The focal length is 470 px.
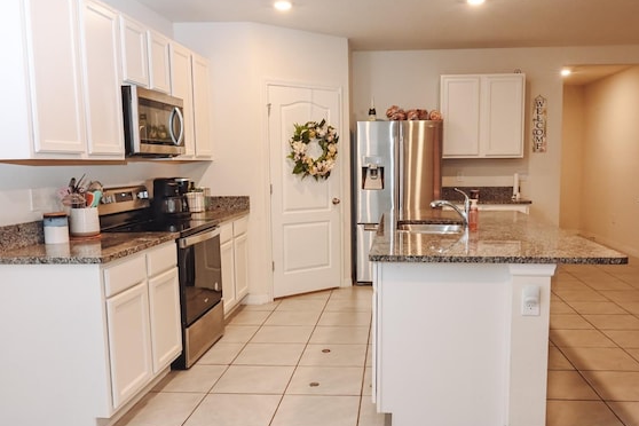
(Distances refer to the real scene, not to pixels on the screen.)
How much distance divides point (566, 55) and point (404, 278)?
4.28m

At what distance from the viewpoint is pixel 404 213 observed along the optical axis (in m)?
3.40

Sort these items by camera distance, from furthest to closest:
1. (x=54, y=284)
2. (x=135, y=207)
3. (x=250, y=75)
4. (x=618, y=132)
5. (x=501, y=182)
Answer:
1. (x=618, y=132)
2. (x=501, y=182)
3. (x=250, y=75)
4. (x=135, y=207)
5. (x=54, y=284)

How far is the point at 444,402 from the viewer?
83.9 inches

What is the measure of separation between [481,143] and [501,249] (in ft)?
10.1

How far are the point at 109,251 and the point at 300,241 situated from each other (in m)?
2.39

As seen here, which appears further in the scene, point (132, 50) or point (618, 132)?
point (618, 132)

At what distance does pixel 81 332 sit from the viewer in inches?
82.9

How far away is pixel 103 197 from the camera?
2905 mm

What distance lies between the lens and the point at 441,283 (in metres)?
2.07

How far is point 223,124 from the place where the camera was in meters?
4.09

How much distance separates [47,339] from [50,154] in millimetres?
848

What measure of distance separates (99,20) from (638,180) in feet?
20.0

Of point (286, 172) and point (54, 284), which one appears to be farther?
point (286, 172)

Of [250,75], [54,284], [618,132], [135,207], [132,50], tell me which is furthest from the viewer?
[618,132]

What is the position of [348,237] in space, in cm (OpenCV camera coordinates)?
(29, 25, 476)

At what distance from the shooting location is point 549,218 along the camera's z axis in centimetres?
529

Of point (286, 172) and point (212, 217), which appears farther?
point (286, 172)

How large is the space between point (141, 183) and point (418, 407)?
2522 millimetres

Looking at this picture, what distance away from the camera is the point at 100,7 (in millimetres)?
2464

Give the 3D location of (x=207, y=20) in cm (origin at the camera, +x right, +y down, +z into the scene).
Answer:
(-94, -163, 391)

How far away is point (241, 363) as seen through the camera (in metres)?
2.99

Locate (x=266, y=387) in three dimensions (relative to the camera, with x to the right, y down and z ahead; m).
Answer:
(-0.30, 0.99, 2.67)
